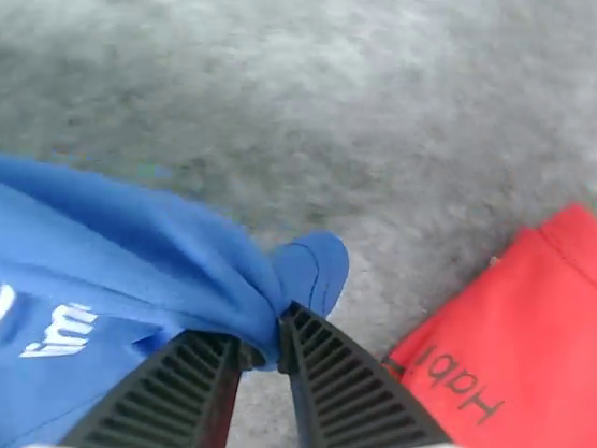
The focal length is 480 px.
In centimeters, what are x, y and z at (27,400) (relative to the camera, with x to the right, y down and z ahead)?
(-10.8, 7.0, 19.4)

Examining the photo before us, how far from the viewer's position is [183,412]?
88 millimetres

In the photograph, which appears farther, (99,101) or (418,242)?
(418,242)

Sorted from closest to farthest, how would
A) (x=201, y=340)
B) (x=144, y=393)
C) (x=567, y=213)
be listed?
(x=144, y=393), (x=201, y=340), (x=567, y=213)

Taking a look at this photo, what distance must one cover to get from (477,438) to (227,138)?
0.561 feet

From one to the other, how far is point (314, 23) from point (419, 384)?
154 mm

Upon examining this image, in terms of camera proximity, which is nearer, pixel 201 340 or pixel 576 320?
pixel 201 340

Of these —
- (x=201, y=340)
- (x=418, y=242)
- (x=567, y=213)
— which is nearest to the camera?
(x=201, y=340)

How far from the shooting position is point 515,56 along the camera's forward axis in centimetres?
20.7

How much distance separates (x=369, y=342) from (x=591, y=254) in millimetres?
96

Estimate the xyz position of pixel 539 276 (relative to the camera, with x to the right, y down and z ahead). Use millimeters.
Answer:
(96, 21, 192)

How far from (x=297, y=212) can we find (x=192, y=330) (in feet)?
0.32

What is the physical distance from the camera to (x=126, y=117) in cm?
19.2

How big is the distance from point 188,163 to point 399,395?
0.14 metres

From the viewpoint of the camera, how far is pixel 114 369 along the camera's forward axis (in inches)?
7.66

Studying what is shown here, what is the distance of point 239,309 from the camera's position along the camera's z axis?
121 mm

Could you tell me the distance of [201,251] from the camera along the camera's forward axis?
0.401 feet

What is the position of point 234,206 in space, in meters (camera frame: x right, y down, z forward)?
(-0.027, -0.007, 0.202)

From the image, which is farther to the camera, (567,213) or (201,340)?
(567,213)

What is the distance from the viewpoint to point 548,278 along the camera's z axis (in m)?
0.19

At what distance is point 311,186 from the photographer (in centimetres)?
20.5

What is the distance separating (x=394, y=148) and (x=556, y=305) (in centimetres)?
9.1

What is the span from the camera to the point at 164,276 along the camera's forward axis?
0.12m
